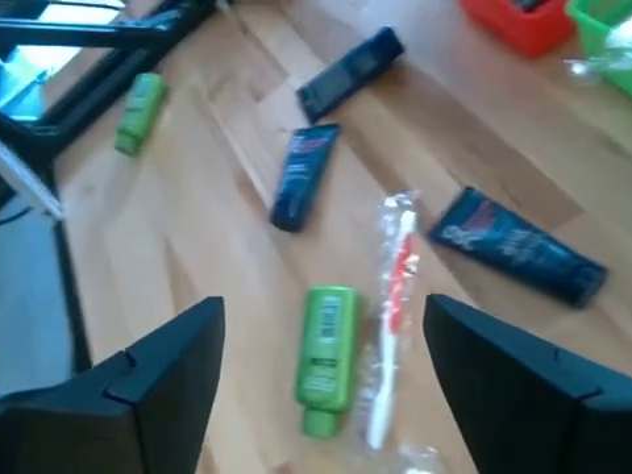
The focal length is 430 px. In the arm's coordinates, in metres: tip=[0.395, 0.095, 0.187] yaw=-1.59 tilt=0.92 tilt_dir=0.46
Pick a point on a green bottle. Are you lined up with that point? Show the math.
Green bottle: pixel (323, 358)
Where the gripper would land if lowered straight down: (473, 381)
Offset right in the image ≈ -0.085 m
Offset up in the image ≈ 0.015 m
Image right, in the arm's axes = (cos(yaw), sin(yaw)) = (cos(-1.59), sin(-1.59)) = (-0.019, -1.000)
Image up, in the arm's axes = (-sin(yaw), cos(yaw)) = (1.000, -0.019)
Move = offset right · image right + offset up · image up = -0.085 · (-0.019, -1.000) + 0.015 · (1.000, -0.019) = (0.017, 0.085) m
Target = tip + move = (0.395, 0.095) + (0.017, 0.085) = (0.412, 0.180) m
Length of the move = √(0.017² + 0.085²) = 0.087 m
Lined up (within 0.02 m)? 0.087 ≥ 0.02, so no
